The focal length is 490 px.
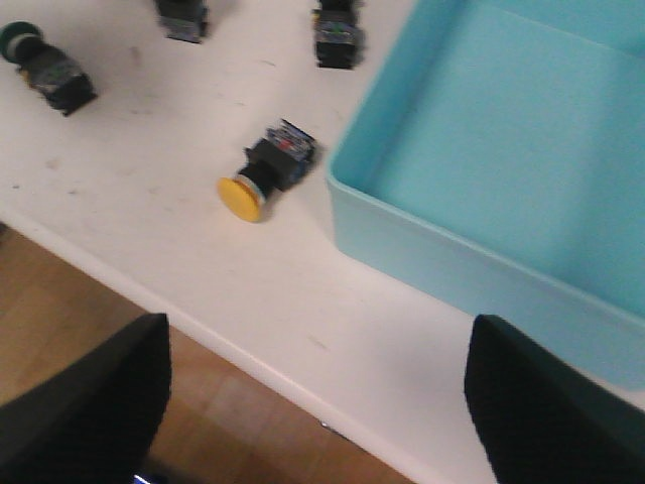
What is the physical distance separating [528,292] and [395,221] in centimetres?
8.3

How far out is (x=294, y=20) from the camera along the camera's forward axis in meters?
0.462

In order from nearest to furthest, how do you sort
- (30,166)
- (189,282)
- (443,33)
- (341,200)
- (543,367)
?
(543,367)
(341,200)
(189,282)
(30,166)
(443,33)

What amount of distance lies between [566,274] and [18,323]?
1.080 meters

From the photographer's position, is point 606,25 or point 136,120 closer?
point 136,120

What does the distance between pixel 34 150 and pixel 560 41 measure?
458 mm

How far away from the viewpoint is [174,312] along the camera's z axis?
338 millimetres

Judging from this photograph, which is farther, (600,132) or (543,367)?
(600,132)

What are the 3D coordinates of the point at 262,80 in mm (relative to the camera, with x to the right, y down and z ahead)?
(-49, -129, 429)

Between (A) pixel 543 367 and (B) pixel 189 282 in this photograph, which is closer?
(A) pixel 543 367

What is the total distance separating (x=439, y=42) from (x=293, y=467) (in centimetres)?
85.1

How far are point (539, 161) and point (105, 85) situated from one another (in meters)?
0.361

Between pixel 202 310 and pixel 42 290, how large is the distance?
0.914 meters

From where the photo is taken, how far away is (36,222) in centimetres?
35.8

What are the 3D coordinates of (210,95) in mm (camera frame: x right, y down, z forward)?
(-92, -114, 419)

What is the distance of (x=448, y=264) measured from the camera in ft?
0.945

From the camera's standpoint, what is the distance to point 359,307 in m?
0.345

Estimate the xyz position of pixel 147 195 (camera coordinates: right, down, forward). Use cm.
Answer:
(-12.9, -2.6, 37.4)

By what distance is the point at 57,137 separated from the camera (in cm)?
39.2

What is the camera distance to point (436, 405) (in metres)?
0.320

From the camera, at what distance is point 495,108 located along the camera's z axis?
1.380 feet

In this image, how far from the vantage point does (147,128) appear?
40.1 cm

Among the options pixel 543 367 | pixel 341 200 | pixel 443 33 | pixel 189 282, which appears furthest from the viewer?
pixel 443 33
